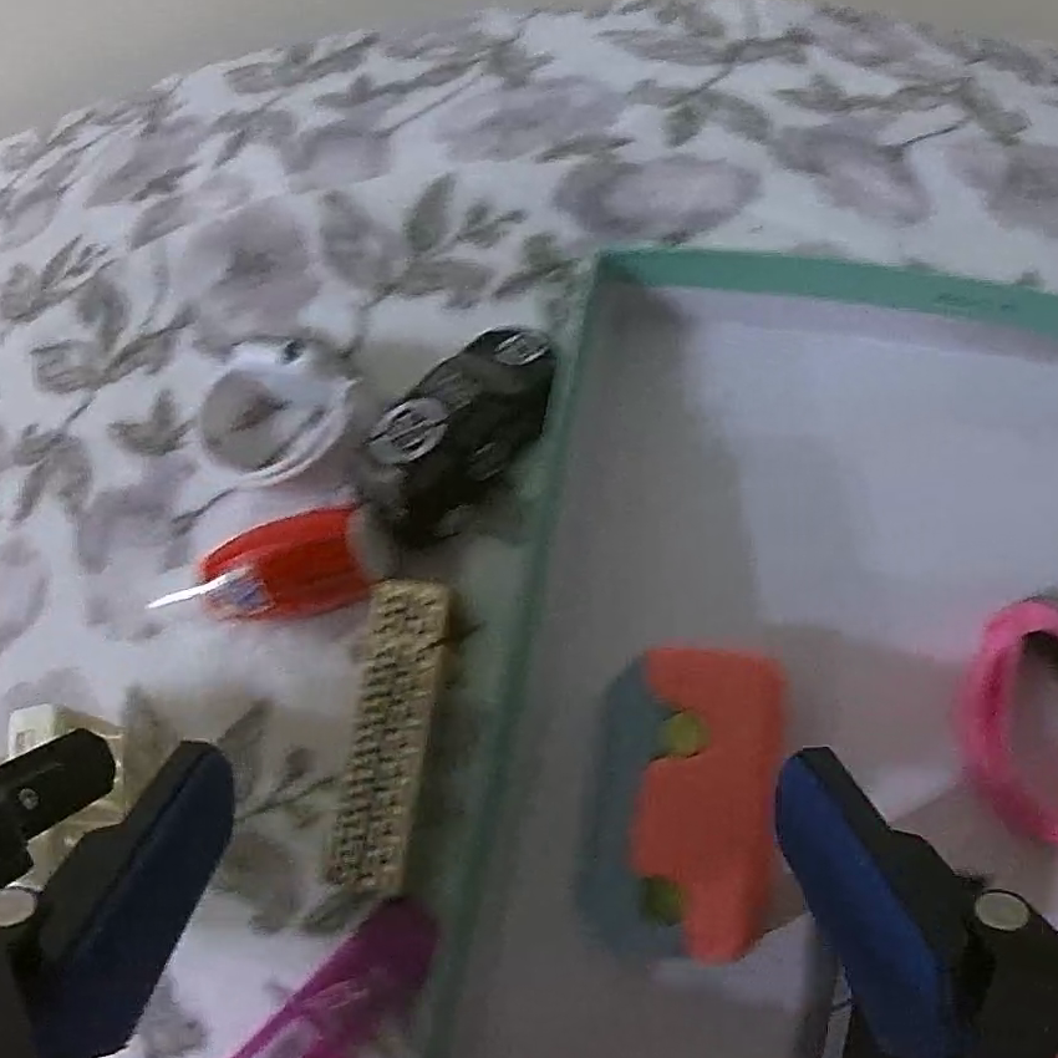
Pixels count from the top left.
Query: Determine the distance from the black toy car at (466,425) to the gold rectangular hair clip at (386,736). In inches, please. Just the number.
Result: 3.3
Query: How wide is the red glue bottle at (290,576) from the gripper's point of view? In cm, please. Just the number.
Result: 2.6
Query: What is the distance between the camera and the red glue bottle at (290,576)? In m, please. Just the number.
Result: 0.201
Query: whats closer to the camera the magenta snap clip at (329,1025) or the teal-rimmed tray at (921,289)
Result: magenta snap clip
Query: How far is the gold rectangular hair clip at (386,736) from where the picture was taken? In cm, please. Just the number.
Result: 18.3
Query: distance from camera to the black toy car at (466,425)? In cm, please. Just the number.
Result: 20.1
